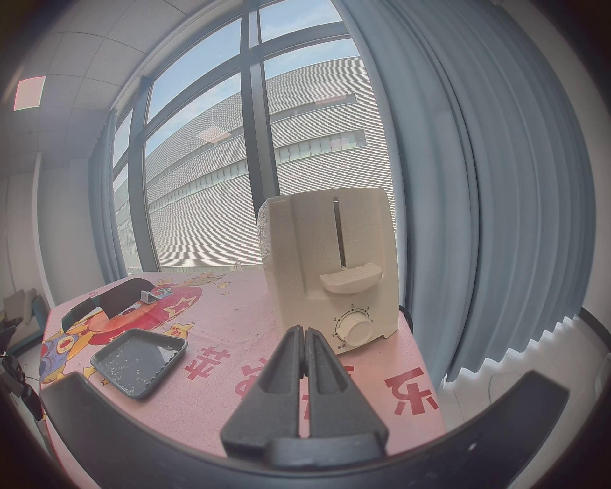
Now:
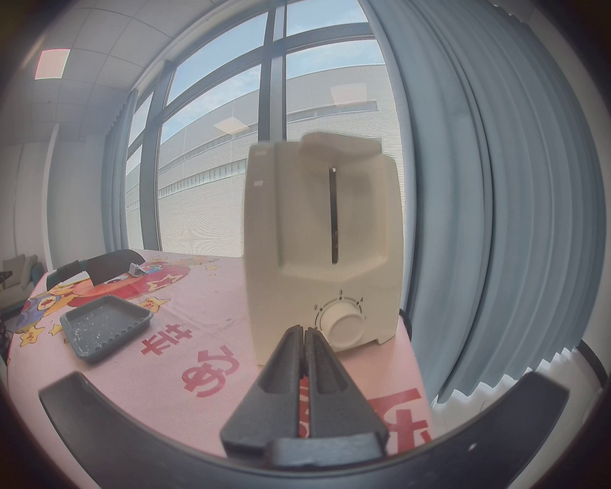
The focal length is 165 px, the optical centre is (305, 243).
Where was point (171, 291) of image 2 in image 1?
[192, 315]
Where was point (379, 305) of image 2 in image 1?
[382, 307]
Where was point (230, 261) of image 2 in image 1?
[237, 275]
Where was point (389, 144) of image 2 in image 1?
[371, 135]
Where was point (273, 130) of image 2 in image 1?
[256, 134]
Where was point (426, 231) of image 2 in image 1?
[416, 221]
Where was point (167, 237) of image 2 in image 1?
[162, 252]
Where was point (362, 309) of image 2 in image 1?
[369, 315]
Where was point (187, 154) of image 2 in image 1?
[171, 167]
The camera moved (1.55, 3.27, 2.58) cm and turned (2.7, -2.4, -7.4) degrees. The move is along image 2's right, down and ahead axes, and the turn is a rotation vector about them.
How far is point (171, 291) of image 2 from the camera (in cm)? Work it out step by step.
Match in image 1: (192, 315)
Lens distortion: too large to triangulate
Depth ≈ 23.1 cm
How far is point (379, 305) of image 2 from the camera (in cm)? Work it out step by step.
Match in image 1: (382, 307)
Lens distortion: too large to triangulate
Depth ≈ 11.7 cm
